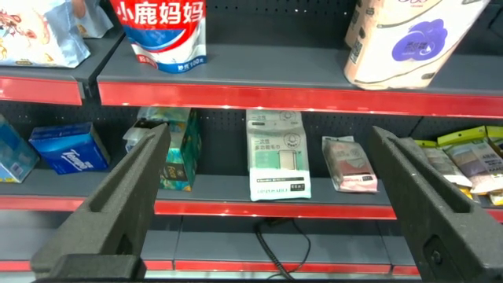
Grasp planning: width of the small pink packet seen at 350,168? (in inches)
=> I'd say 4.8 in.
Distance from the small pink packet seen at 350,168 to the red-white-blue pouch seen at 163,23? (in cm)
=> The distance is about 61.8 cm.
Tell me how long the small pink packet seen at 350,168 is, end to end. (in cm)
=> I'd put the small pink packet seen at 350,168 at 18.6 cm.
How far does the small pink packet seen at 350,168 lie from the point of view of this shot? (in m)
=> Maybe 0.762 m.
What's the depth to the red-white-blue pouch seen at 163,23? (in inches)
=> Close to 15.4 in.
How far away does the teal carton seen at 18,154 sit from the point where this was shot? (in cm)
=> Roughly 70.7 cm from the viewpoint.
